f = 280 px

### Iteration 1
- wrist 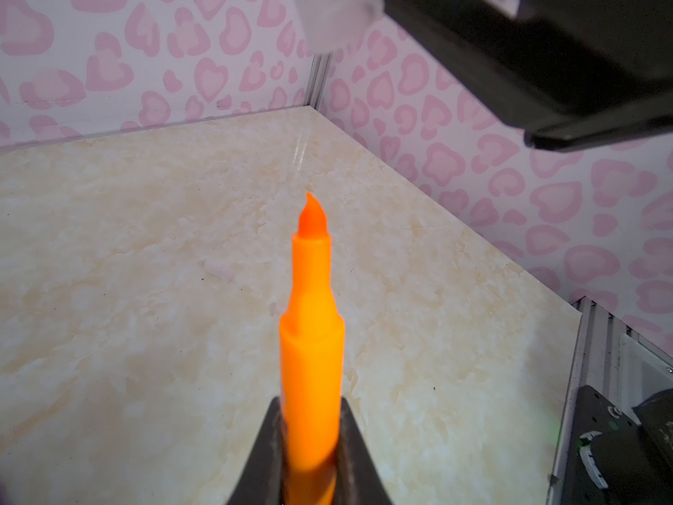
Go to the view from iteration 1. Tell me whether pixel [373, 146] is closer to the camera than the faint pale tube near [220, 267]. No
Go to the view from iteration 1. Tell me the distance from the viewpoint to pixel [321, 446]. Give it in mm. The camera is separated from pixel [321, 446] by 64 mm.

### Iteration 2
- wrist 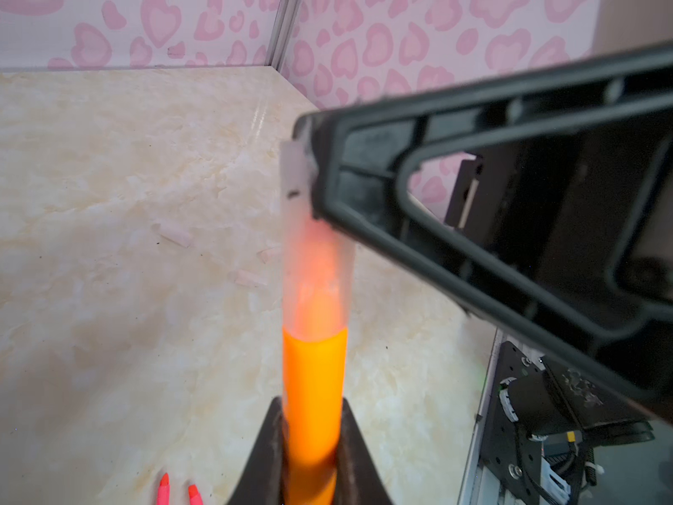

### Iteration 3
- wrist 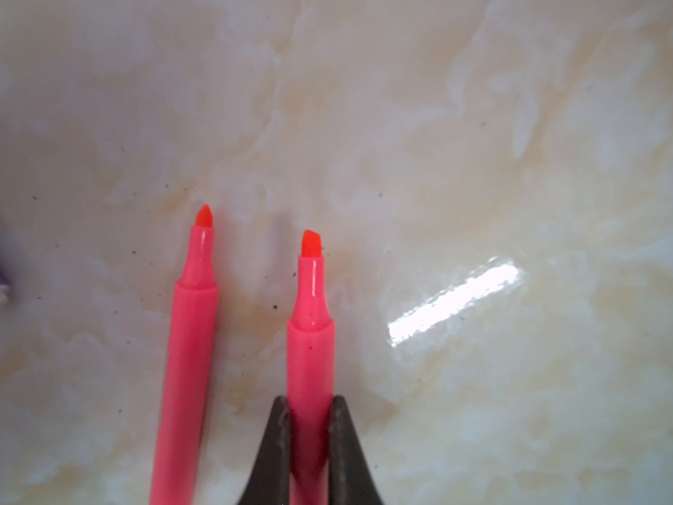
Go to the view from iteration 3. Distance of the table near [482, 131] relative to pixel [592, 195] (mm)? The straight-line distance between pixel [592, 195] and the table near [482, 131] is 43 mm.

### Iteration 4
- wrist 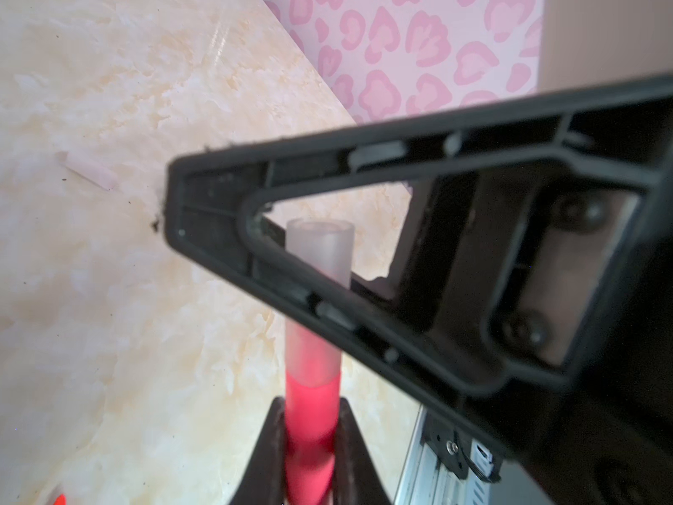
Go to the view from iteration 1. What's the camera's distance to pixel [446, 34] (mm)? Pixel [446, 34] has a depth from the camera of 64 mm.
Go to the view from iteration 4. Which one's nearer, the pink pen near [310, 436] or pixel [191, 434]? From the camera's viewpoint, the closer of the pink pen near [310, 436] and pixel [191, 434] is the pink pen near [310, 436].
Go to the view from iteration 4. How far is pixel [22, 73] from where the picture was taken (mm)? From where the picture was taken, pixel [22, 73] is about 215 mm away.
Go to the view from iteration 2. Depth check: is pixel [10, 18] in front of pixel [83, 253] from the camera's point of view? No
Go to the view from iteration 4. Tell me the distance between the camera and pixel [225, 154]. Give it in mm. Pixel [225, 154] is at a depth of 45 mm.
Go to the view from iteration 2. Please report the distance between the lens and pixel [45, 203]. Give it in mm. The picture puts pixel [45, 203] at a depth of 258 mm.
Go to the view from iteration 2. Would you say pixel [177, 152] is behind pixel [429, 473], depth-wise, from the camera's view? Yes
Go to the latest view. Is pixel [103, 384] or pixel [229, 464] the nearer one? Of pixel [103, 384] and pixel [229, 464], the lower depth value goes to pixel [103, 384].
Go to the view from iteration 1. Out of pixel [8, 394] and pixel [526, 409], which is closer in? In the depth comparison of pixel [8, 394] and pixel [526, 409], the closer one is pixel [8, 394].
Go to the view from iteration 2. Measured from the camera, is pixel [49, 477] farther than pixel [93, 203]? No
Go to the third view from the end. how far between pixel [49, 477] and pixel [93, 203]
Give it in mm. Measured in 3D, the distance from pixel [49, 477] to pixel [93, 203] is 236 mm.
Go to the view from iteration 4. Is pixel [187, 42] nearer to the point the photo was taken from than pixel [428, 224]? No
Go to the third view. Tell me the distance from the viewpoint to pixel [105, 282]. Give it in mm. Measured from the camera, pixel [105, 282] is 100 mm away.
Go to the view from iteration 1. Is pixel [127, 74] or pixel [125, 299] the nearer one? Weighing pixel [127, 74] against pixel [125, 299] for camera distance, the nearer is pixel [125, 299].
